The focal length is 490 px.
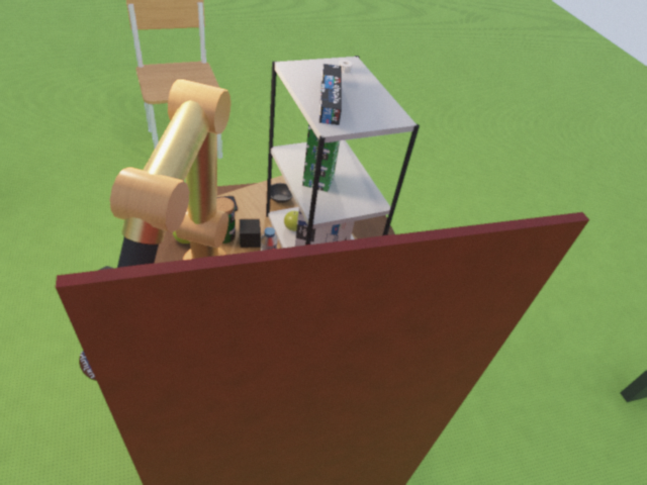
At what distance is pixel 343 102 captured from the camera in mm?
1077

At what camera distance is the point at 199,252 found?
49.53 inches

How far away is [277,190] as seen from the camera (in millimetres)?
1604

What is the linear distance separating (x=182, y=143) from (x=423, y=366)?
669mm

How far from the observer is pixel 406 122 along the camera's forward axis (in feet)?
3.44

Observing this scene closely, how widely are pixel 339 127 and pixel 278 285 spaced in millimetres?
430

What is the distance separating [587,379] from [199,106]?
220.9cm

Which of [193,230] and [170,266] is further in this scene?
[193,230]

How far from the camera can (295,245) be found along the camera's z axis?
1.39m

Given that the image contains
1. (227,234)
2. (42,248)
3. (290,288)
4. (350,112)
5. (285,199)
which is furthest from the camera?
(42,248)

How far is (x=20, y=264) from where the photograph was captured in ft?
7.89

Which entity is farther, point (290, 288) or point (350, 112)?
point (350, 112)

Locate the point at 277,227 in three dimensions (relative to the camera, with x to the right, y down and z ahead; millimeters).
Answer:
(-139, -44, 1478)

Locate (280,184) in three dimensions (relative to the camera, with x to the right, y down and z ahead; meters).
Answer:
(-0.140, -0.190, 1.600)

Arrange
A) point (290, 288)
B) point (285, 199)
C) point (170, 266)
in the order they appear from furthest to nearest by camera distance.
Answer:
1. point (285, 199)
2. point (290, 288)
3. point (170, 266)

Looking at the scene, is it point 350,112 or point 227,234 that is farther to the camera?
point 227,234

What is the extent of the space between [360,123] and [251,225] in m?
0.52

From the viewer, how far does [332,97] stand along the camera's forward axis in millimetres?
1012

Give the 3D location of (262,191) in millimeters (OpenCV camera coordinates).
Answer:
(-201, -168, 1608)

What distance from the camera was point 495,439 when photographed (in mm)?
2061

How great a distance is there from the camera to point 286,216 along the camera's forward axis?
1.45 meters

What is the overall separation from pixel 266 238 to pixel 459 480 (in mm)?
1304

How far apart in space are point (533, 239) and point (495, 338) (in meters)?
0.32
